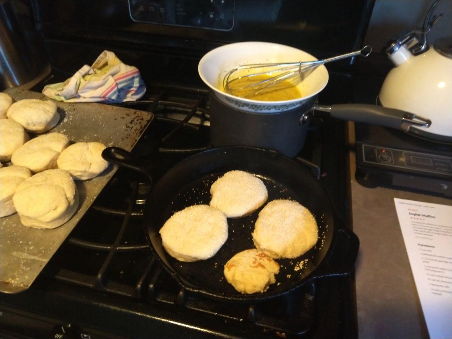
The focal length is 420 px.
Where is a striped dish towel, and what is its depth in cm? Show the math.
Pixel: (100, 83)
Endpoints: (42, 91), (141, 77)
Span in pixels = √((141 − 42)² + (91 − 77)²) = 100 px
Physical span ≈ 19.1 cm
Distance = focal length × physical span / span in pixels = 420 × 19.1 / 100 = 80.2 cm
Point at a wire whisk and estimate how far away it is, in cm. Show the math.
Pixel: (277, 74)
Endpoints: (222, 86), (370, 51)
Span in pixels = √((370 − 222)² + (86 − 51)²) = 152 px
Physical span ≈ 25.9 cm
Distance = focal length × physical span / span in pixels = 420 × 25.9 / 152 = 71.6 cm
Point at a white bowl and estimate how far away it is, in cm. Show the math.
Pixel: (256, 56)
Endpoints: (198, 66), (327, 81)
Span in pixels = √((327 − 198)² + (81 − 66)²) = 130 px
Physical span ≈ 21.8 cm
Distance = focal length × physical span / span in pixels = 420 × 21.8 / 130 = 70.4 cm
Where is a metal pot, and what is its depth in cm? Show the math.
Pixel: (279, 114)
Endpoints: (201, 78), (427, 127)
Span in pixels = √((427 − 201)² + (127 − 78)²) = 231 px
Physical span ≈ 35.9 cm
Distance = focal length × physical span / span in pixels = 420 × 35.9 / 231 = 65.3 cm
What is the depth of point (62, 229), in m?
0.62
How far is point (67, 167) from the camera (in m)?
0.66
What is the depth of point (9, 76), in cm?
85.1
